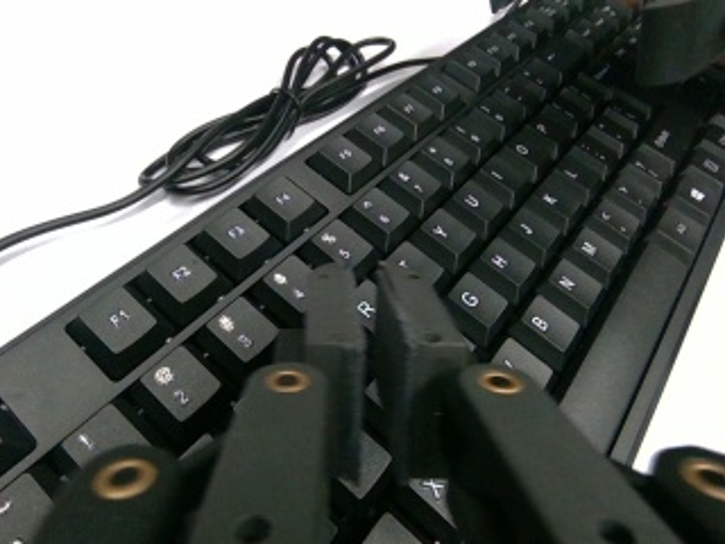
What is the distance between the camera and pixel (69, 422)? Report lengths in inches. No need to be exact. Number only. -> 4
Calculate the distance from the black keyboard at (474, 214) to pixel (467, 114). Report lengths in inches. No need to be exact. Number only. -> 2
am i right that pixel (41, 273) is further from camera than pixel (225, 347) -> yes
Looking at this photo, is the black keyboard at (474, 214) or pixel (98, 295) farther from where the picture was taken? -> black keyboard at (474, 214)
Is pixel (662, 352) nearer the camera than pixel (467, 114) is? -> yes
